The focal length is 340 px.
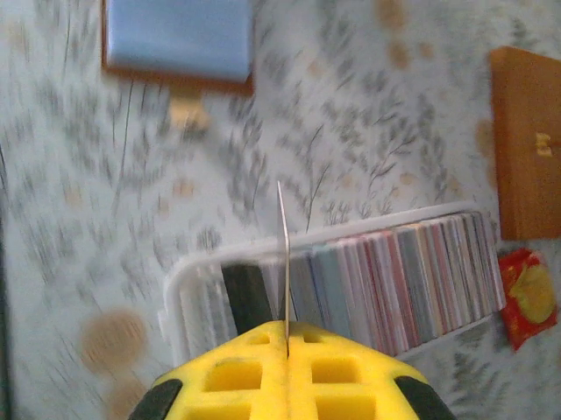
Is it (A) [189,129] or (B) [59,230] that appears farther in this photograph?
(A) [189,129]

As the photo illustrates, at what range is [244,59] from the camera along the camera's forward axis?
0.828 feet

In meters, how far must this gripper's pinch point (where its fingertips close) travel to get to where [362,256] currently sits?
0.143

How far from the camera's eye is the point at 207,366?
0.069m

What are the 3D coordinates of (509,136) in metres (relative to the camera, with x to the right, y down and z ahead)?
(0.242, -0.078, 0.361)

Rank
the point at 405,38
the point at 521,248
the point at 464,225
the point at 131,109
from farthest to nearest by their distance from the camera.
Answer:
the point at 521,248 → the point at 405,38 → the point at 464,225 → the point at 131,109

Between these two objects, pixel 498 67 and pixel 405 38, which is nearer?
pixel 405 38

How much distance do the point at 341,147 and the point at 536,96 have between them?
0.849 ft

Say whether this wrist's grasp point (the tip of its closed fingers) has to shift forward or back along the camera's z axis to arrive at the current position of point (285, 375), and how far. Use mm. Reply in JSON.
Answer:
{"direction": "back", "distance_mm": 29}

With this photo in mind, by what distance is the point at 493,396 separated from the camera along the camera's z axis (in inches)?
13.74

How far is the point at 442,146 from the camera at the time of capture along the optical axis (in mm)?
341

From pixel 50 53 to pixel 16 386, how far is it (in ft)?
0.653

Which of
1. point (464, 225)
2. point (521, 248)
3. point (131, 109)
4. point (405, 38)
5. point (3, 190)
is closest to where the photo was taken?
point (3, 190)

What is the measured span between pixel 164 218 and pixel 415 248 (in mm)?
178

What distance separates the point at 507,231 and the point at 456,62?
188 millimetres

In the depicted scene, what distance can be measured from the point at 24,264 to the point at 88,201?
0.165 ft

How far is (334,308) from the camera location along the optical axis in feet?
0.706

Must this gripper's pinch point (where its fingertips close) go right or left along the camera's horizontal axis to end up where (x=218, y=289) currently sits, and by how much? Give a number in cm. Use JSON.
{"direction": "left", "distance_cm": 4.7}

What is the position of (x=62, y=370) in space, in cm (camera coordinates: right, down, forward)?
(-13.2, 9.7, 20.3)

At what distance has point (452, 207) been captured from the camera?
34.0 cm

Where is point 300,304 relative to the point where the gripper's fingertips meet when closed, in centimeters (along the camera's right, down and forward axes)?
(0.9, 2.2, 11.2)

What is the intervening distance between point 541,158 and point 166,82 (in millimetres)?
395

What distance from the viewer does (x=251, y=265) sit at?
0.646ft

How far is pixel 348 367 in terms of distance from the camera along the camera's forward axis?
0.071 meters

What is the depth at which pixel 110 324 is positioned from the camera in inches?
8.46

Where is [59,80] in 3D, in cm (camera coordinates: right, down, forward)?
(-14.0, -8.1, 21.1)

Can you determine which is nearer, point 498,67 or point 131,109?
point 131,109
